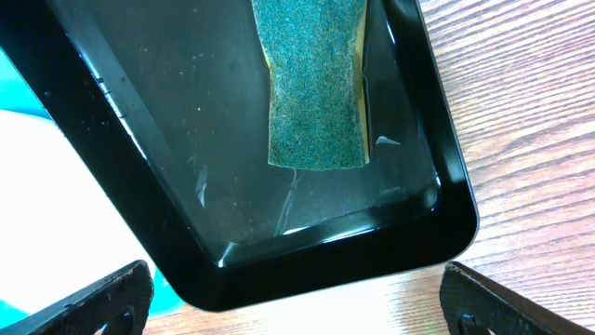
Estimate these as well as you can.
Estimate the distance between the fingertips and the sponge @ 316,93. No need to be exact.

9 centimeters

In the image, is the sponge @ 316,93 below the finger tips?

no

